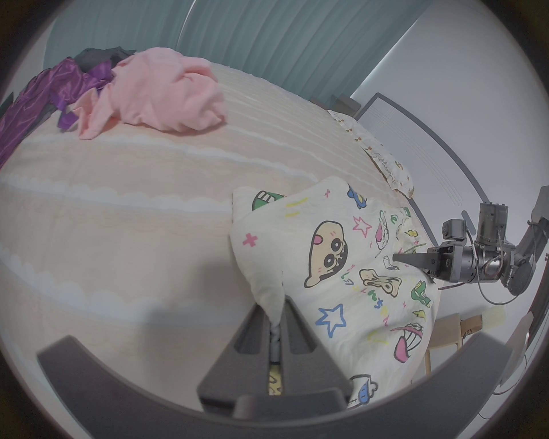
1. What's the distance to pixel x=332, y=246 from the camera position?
~4.2 inches
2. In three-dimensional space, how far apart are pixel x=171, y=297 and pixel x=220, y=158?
~5.5 inches
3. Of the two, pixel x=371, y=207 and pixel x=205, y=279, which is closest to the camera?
pixel x=205, y=279
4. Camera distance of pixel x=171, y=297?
~2.8 inches
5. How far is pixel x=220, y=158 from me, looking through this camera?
~6.0 inches
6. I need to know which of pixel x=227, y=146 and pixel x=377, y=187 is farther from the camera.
pixel x=377, y=187
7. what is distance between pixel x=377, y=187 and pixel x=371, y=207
~13.8 inches
